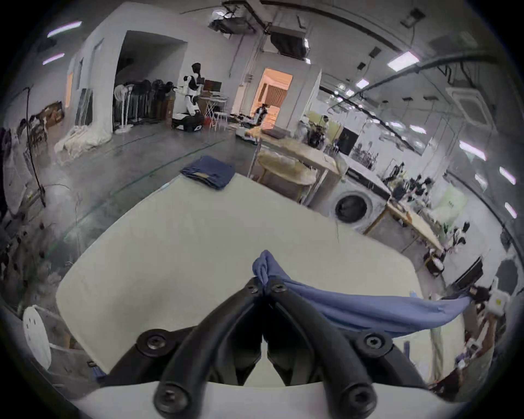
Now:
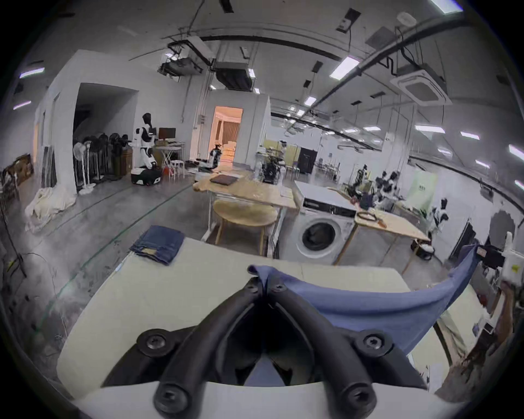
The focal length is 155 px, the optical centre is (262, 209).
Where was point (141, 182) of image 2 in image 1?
[181, 127]
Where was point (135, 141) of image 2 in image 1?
[181, 88]
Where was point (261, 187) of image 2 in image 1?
[307, 148]
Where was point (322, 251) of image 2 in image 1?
[350, 224]
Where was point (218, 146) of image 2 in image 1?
[264, 106]
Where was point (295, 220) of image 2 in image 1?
[335, 185]
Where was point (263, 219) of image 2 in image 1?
[302, 179]
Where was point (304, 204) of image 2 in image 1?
[347, 173]
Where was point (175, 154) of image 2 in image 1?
[218, 107]
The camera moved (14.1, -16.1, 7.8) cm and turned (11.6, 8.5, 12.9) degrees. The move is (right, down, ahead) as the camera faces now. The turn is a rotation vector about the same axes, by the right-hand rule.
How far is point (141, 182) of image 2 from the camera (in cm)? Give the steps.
Match in image 1: (181, 127)
Lens distortion: too large to triangulate
Estimated depth ~ 266.1 cm
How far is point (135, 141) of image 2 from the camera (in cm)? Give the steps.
Match in image 1: (181, 88)
Lens distortion: too large to triangulate
Estimated depth ~ 234.1 cm
